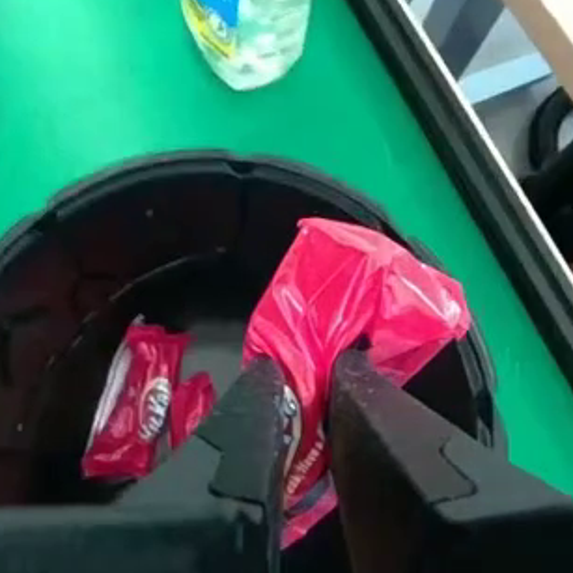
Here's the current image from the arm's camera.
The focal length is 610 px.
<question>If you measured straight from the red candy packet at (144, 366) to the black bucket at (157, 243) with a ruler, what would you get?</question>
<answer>About 6.6 centimetres.</answer>
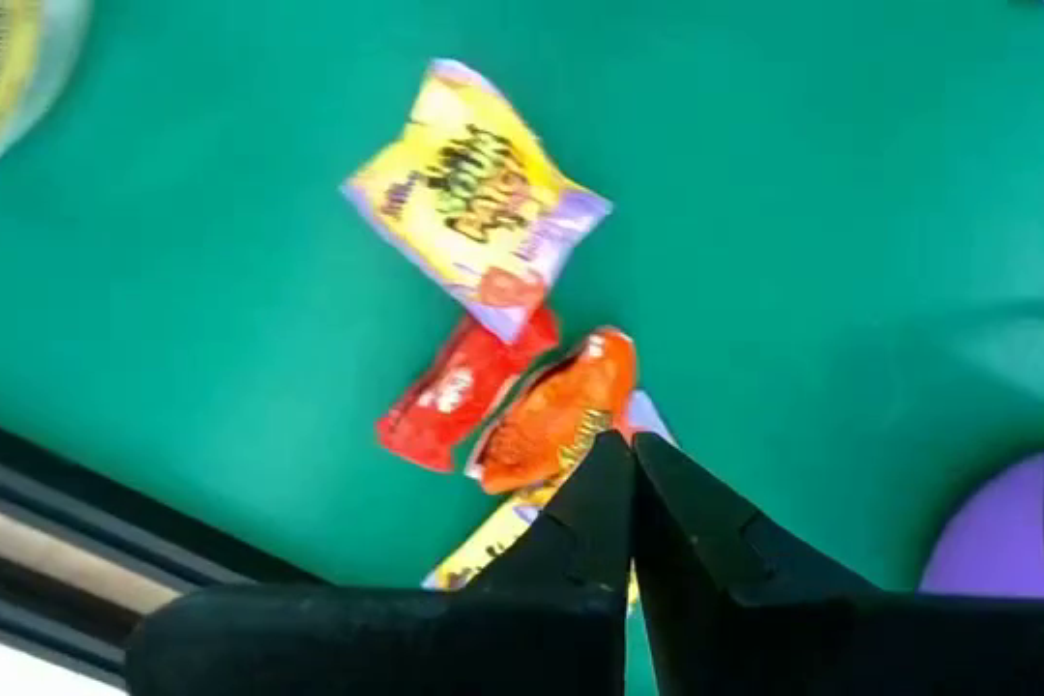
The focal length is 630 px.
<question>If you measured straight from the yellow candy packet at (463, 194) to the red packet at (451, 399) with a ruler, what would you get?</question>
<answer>About 7.7 centimetres.</answer>
